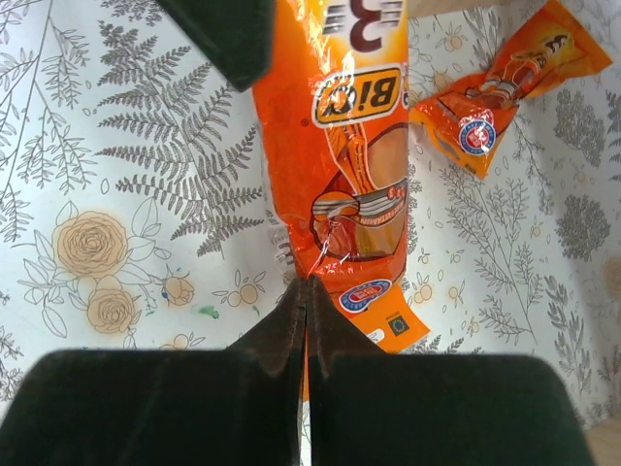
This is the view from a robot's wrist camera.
(1) What's the camera depth reading for pixel (426,285)?
Solution: 28.7 cm
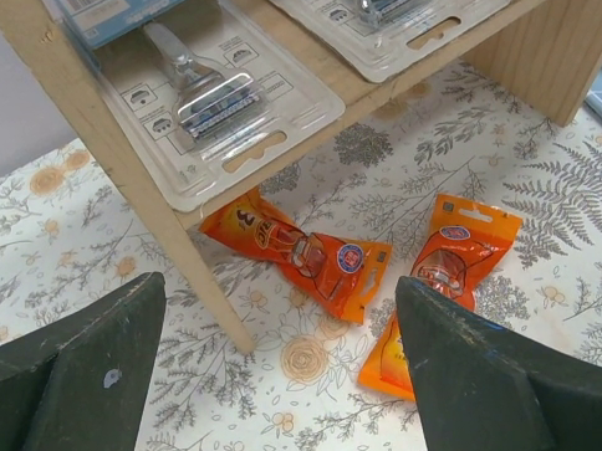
(2) What's the camera depth reading for pixel (290,305)?
Solution: 43.0 cm
